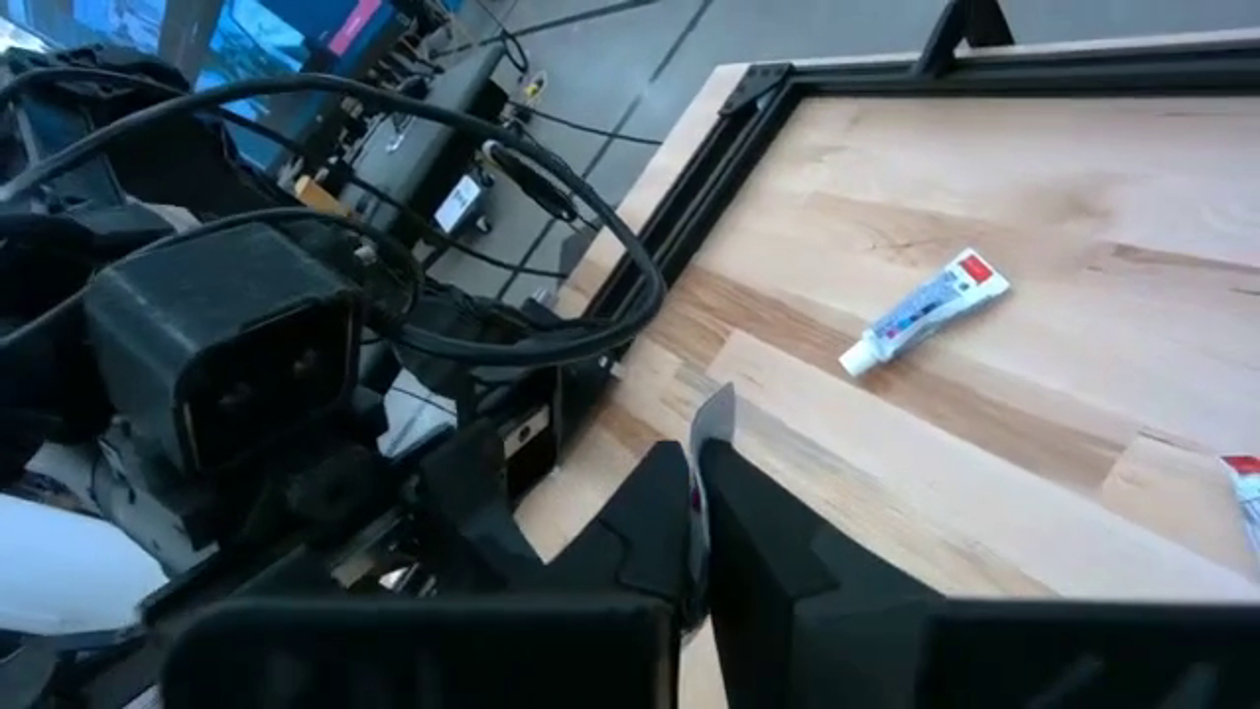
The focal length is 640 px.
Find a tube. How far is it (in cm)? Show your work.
Position in the image: (969, 284)
Opposite edges: (841, 356), (991, 267)
Apparent size = √((991 - 841)² + (356 - 267)²) = 174 px
Real size ≈ 10.0 cm
Depth = focal length × real size / apparent size = 640 × 10.0 / 174 = 36.8 cm
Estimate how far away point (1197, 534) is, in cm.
26.1
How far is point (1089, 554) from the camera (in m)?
0.283
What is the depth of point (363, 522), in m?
0.179
